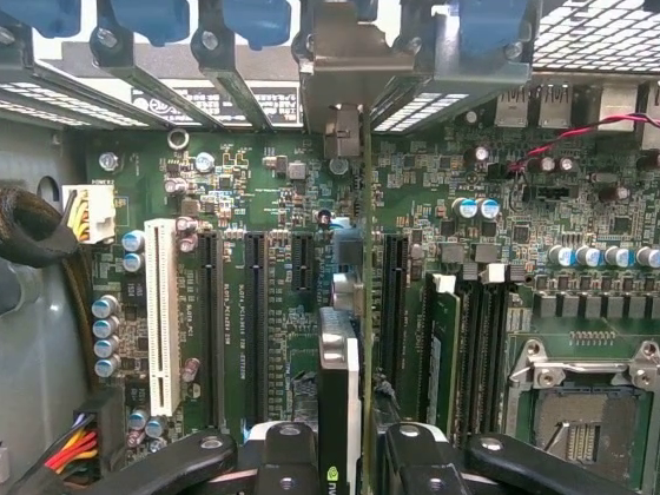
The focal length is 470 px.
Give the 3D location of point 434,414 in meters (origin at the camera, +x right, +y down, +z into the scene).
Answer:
(0.047, 0.075, 0.208)

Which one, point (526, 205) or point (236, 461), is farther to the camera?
point (526, 205)

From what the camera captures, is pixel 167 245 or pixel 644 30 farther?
pixel 167 245

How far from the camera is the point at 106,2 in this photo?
88mm

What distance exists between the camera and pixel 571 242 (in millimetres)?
213

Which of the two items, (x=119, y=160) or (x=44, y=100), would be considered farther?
(x=119, y=160)

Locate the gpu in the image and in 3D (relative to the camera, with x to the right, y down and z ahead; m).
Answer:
[338, 363], at (0.002, 0.033, 0.130)

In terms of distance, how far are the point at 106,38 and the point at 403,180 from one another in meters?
0.140

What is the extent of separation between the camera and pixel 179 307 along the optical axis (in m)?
0.208

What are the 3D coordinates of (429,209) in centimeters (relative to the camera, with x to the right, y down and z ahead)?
(4.4, -1.7, 20.8)

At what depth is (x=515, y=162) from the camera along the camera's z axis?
0.617ft

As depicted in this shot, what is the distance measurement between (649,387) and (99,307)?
25.7 cm

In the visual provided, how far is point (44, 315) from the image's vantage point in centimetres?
18.3

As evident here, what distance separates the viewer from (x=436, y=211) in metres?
0.208

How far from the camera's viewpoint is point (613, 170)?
21.0cm

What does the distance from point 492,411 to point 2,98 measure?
22.5 cm

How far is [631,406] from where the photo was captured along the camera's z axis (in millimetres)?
224

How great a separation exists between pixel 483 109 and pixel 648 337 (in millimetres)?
135
